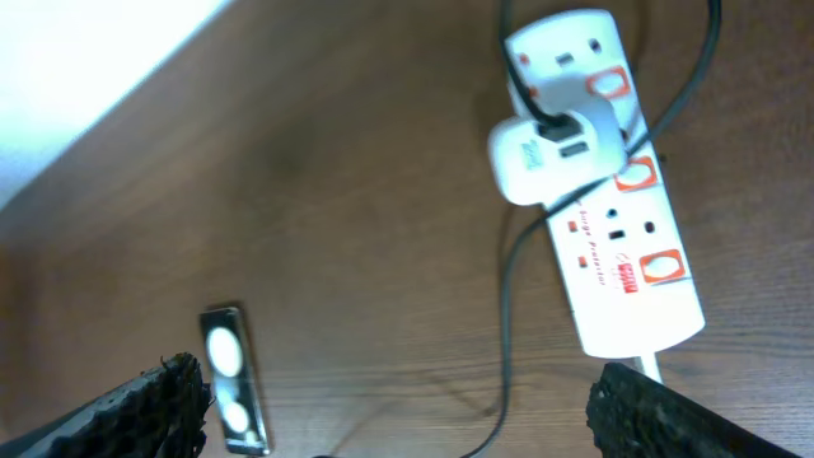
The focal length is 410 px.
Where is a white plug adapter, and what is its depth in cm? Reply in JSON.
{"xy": [552, 159], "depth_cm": 22.5}
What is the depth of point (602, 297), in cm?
24.7
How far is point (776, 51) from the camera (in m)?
0.221
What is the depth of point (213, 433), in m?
0.491
